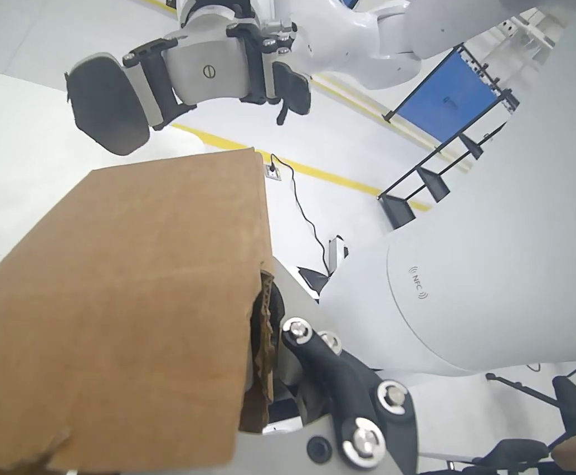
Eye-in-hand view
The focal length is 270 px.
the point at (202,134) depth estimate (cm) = 159.3
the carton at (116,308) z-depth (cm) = 5.2
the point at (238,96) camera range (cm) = 20.1
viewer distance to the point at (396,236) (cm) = 37.9
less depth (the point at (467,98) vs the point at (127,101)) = point at (127,101)
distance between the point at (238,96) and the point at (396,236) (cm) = 27.6
